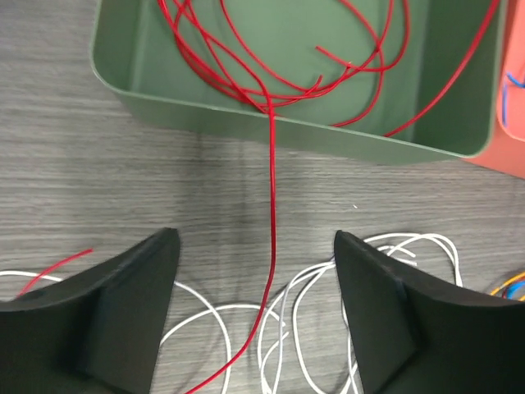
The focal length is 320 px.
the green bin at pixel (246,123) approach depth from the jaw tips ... 4 centimetres
